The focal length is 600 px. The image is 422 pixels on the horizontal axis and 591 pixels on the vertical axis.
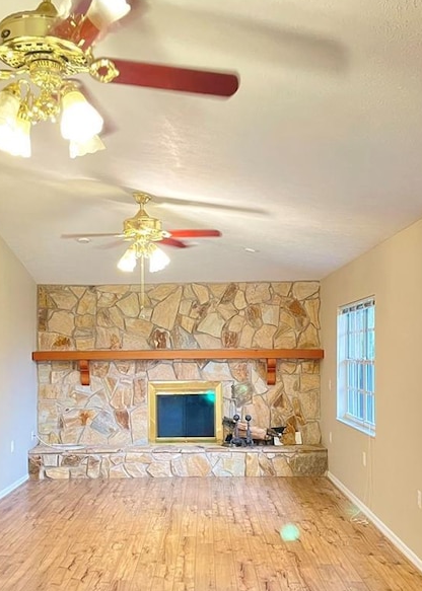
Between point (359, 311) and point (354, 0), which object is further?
point (359, 311)

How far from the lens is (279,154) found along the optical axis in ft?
11.2

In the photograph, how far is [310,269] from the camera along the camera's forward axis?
694cm

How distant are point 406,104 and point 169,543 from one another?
3437 millimetres

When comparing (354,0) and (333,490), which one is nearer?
(354,0)

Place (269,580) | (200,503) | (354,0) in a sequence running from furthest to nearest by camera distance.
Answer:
(200,503) > (269,580) > (354,0)

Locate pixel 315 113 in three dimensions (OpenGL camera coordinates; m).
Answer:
(0.48, 0.84, -2.82)

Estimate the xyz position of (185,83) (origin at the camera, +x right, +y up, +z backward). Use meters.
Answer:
(-0.08, 0.68, -1.96)

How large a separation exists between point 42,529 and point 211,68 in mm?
3886

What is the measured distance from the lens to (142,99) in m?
3.04

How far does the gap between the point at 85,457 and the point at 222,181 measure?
4128 mm

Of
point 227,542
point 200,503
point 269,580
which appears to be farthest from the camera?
point 200,503

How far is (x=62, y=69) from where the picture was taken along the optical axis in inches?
72.2

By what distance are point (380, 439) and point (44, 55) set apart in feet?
13.5

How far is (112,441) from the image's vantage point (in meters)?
7.39

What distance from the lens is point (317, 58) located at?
92.6 inches

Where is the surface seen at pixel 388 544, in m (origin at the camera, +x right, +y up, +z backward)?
(1.31, -1.85, -4.38)

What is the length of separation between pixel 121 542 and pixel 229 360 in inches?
133

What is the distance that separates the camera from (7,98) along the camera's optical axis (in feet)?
6.18

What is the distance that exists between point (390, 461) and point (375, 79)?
3.16 metres

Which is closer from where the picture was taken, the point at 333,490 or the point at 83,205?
the point at 83,205

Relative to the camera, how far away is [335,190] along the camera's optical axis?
3882mm

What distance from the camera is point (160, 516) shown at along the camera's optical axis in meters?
5.21
